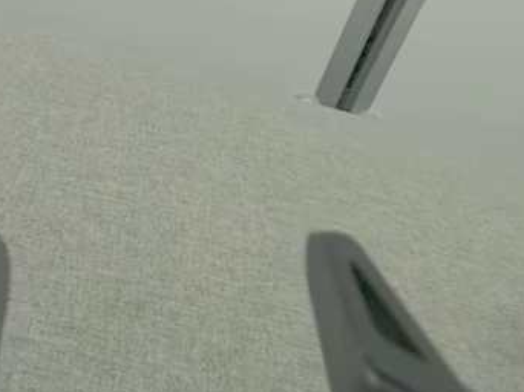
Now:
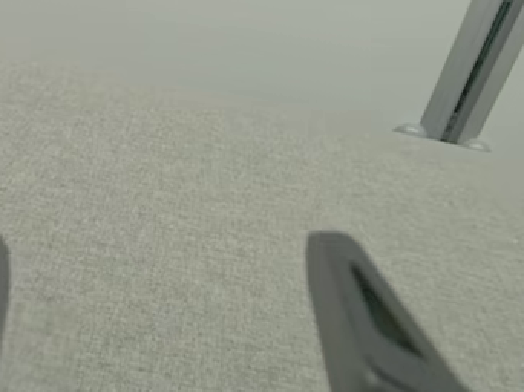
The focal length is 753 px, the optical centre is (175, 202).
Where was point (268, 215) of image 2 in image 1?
[150, 161]
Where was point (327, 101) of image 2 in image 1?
[226, 69]
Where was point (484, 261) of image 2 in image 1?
[353, 213]
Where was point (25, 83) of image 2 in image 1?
out of view
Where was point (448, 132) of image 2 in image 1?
[342, 100]
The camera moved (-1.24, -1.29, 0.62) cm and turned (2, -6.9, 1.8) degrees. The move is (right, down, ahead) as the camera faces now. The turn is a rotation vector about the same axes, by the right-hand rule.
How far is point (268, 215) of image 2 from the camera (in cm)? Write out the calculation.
In image 1: (150, 161)
Lens distortion: small
Corrected for the turn = (150, 161) rotated by (-2, 6.9, -1.8) degrees = (240, 187)
Parallax in x = 240 - 268 = -28 px
Pixels from centre = 240 - 175 = 65 px
Depth = (focal length · move right - pixels from centre · move ahead) / parallax = (753 · (-1.24) - 65 · 0.62) / (-28) = (-933.72 - 40.3) / (-28) = -974.02 / (-28) = 34.8 cm
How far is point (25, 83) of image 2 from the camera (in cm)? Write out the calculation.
In image 1: out of view, so can't triangulate
Estimated depth ≈ 43.4 cm
